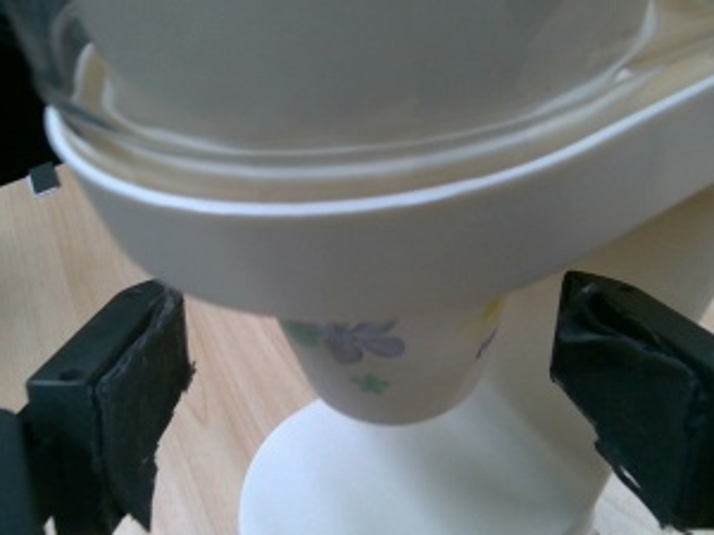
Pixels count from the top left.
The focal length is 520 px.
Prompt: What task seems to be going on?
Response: The gripper seems to be getting ready to pull a cup from the white holder.

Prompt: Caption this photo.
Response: Flowered cup beneath a white holder

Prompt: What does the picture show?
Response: Two black gripper fingers are on either side of a flower-patterned cup sticking out below a white holder on a stand, over a light wood surface.

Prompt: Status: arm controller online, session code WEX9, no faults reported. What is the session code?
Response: The session code is WEX9.

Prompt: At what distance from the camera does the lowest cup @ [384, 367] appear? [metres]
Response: approximately 0.107 m

